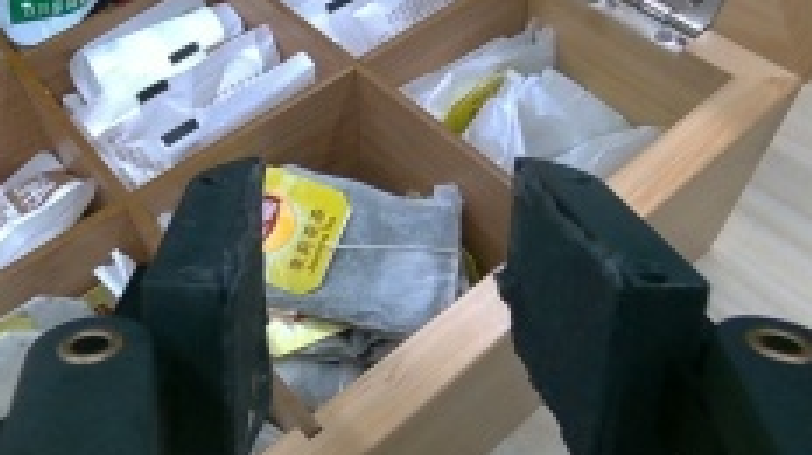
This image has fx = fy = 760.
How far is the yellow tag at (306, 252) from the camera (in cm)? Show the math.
Real span ≈ 2.8 cm
Edge pixels: (306, 180), (306, 292)
Span in the image = 292 - 180 = 112 px
Distance from the camera = focal length · real span / span in the image = 760 · 2.8 / 112 = 19.0 cm
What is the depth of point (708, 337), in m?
0.07
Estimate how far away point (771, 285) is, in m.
0.24
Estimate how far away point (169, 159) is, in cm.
18.6
